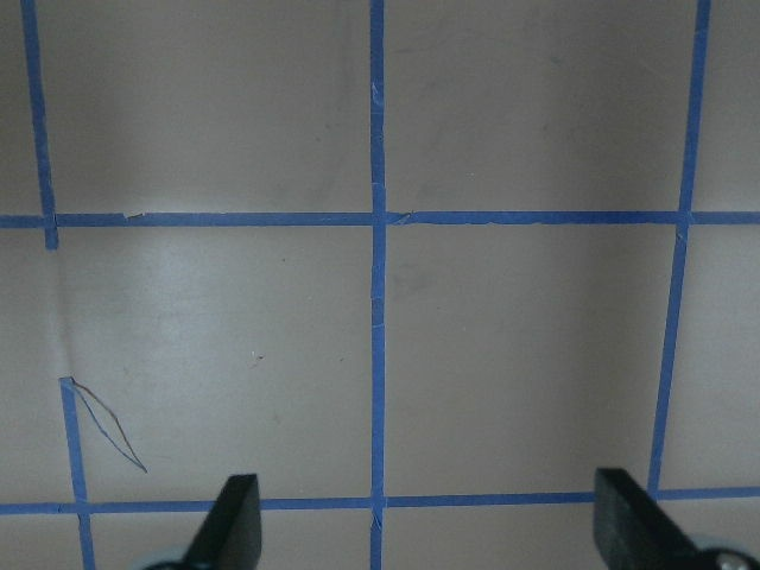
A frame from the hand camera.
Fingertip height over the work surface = 27.7cm
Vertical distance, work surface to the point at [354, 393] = 0.0cm
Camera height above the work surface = 42.1cm
